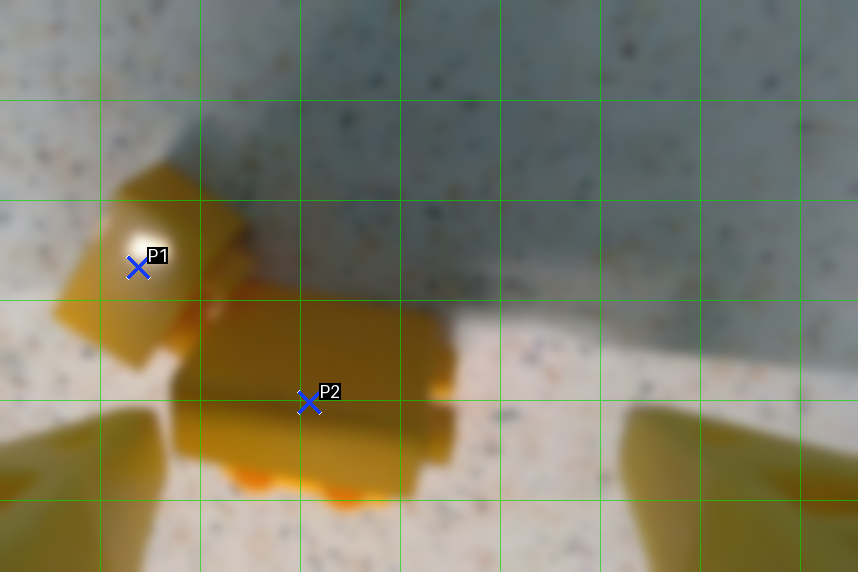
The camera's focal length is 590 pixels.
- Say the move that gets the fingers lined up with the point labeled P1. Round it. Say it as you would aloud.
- Four centimetres left; two centimetres up.
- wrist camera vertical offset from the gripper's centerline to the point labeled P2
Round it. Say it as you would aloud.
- One centimetre up.
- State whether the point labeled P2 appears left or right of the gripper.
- Left.
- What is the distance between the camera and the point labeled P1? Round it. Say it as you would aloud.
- Ten centimetres.
